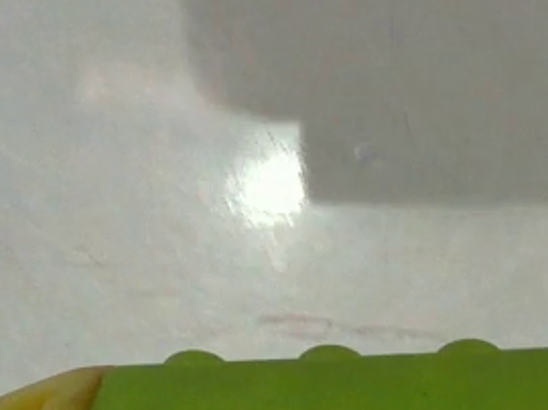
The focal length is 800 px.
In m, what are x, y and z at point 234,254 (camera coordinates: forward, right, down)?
(0.140, -0.006, 0.008)

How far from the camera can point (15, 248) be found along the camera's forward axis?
149 millimetres

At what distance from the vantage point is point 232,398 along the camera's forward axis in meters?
0.086

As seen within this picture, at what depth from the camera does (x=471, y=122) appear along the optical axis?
118 millimetres

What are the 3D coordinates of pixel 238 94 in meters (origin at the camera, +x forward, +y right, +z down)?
(0.124, -0.005, -0.017)

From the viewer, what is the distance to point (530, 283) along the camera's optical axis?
130mm

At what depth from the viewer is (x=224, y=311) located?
5.75 inches

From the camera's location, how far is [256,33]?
0.389 feet

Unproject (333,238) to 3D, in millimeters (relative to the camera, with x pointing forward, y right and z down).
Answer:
(134, 10, 5)

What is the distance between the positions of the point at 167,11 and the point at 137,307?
0.056 m

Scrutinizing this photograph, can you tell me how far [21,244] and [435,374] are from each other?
3.51 inches

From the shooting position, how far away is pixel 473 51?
0.112 m

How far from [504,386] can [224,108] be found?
2.54 inches

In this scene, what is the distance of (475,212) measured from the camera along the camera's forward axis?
0.126 meters

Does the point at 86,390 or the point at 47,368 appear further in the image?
the point at 47,368

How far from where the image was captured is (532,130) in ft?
0.383

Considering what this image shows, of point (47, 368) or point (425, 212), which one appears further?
point (47, 368)

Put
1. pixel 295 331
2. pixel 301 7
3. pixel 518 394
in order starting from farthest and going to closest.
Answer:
pixel 295 331 → pixel 301 7 → pixel 518 394

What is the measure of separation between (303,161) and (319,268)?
20 millimetres

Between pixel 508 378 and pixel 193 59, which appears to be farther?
pixel 193 59

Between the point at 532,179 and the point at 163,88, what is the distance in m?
0.059

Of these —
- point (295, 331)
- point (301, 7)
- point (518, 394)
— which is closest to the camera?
point (518, 394)

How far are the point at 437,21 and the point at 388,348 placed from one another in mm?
60
